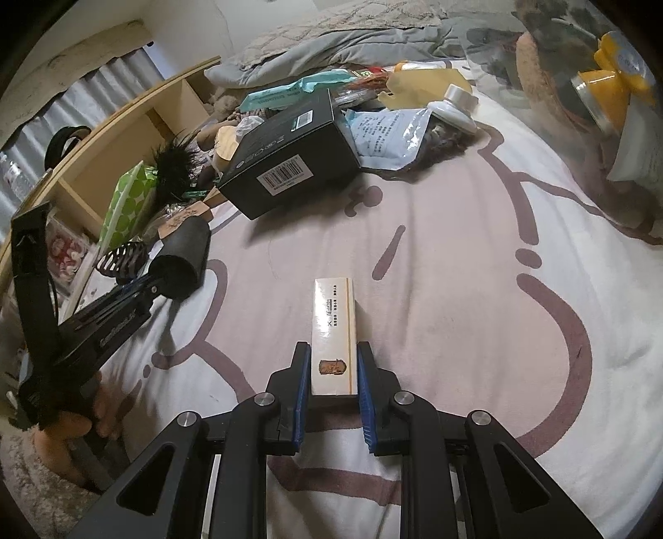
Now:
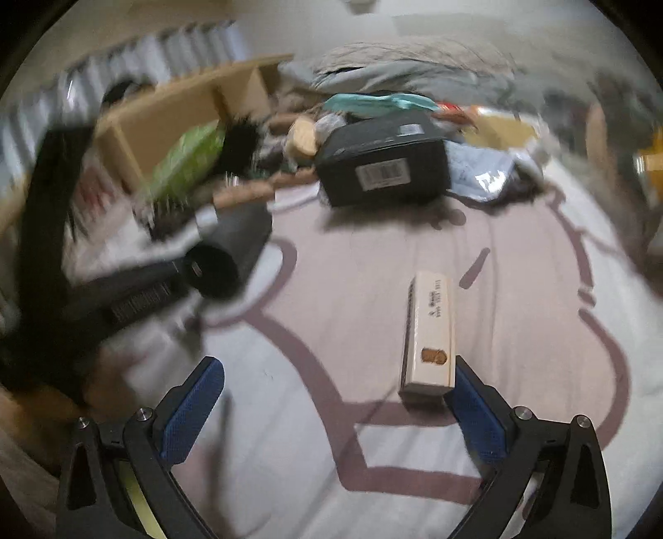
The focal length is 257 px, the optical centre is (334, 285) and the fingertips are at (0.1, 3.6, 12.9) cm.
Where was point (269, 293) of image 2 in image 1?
[208, 321]
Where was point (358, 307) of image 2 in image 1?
[275, 321]
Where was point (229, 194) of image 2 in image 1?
[171, 224]
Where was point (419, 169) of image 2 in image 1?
[317, 159]
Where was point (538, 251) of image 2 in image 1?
[466, 213]
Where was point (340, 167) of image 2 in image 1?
[242, 181]
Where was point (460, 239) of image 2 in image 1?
[375, 221]
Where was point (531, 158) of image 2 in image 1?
[454, 107]
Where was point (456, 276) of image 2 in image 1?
[368, 268]
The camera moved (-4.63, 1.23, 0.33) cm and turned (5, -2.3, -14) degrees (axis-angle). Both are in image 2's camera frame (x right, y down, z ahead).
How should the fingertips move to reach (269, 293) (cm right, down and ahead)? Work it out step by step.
Same point in image 1: (208, 321)
Lens distortion: too large to triangulate
Estimated depth ≈ 16.9 cm
Right of the camera = (x - centre x) · depth / focal length = (269 - 334) · 16.9 / 257 = -4.3 cm
Down from the camera = (y - centre y) · depth / focal length = (293 - 285) · 16.9 / 257 = 0.5 cm
From the fingertips = (right, down, depth) - fingertips = (-4.3, 0.5, 16.9) - (0.1, 3.6, 12.9) = (-4.4, -3.1, 4.0) cm
Between the fingers? no
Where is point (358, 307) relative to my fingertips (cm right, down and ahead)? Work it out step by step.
Same point in image 1: (275, 321)
Lens distortion: small
With the camera's turn undone = (275, 321) rotated by (-5, 2.3, 14) degrees = (275, 329)
Shift in x = 275 - 358 = -83 px
Pixels from centre = 275 - 334 = -59 px
Depth = (focal length · move right - pixels from centre · move ahead) / shift = (257 · (-4.63) - (-59) · 0.33) / (-83) = (-1189.91 - (-19.47)) / (-83) = -1170.44 / (-83) = 14.1 cm
Right of the camera = (x - centre x) · depth / focal length = (358 - 334) · 14.1 / 257 = 1.3 cm
Down from the camera = (y - centre y) · depth / focal length = (307 - 285) · 14.1 / 257 = 1.2 cm
From the fingertips = (right, down, depth) - fingertips = (1.3, 1.2, 14.1) - (0.1, 3.6, 12.9) = (1.2, -2.4, 1.2) cm
Between the fingers? no
